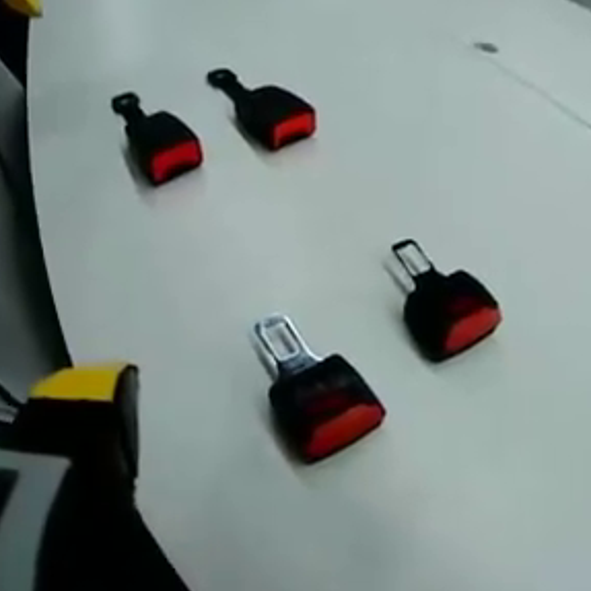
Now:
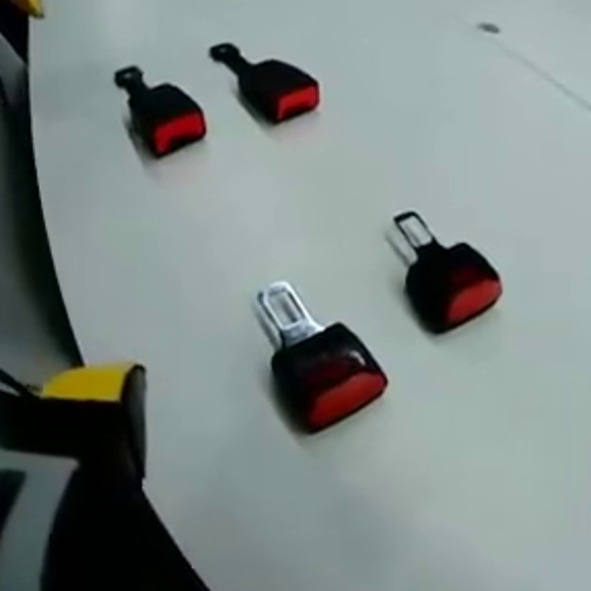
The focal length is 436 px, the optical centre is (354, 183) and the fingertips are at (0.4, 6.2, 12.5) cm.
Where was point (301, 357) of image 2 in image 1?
[299, 387]
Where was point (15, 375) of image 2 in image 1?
[14, 392]
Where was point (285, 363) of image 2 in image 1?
[283, 394]
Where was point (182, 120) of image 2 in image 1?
[178, 149]
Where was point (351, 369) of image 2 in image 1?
[349, 400]
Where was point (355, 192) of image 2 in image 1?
[352, 217]
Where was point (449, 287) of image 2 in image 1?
[448, 316]
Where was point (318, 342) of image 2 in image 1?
[315, 373]
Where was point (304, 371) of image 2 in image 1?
[303, 401]
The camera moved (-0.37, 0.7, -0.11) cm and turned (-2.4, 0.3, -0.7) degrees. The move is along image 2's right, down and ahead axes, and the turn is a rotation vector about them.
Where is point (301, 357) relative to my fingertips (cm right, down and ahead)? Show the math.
In image 1: (299, 387)
Lens distortion: too large to triangulate
Estimated depth ≈ 21.2 cm
Right of the camera ≈ -2.7 cm
Down from the camera ≈ 9.0 cm
From the fingertips = (right, down, depth) - fingertips = (-2.7, 9.0, 21.2) - (0.4, 6.2, 12.5) = (-3.1, 2.8, 8.7) cm
Between the fingers? no
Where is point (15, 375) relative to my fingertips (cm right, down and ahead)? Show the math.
In image 1: (14, 392)
Lens distortion: too large to triangulate
Estimated depth ≈ 15.2 cm
Right of the camera ≈ -16.9 cm
Down from the camera ≈ 9.6 cm
From the fingertips = (right, down, depth) - fingertips = (-16.9, 9.6, 15.2) - (0.4, 6.2, 12.5) = (-17.3, 3.4, 2.7) cm
Between the fingers? no
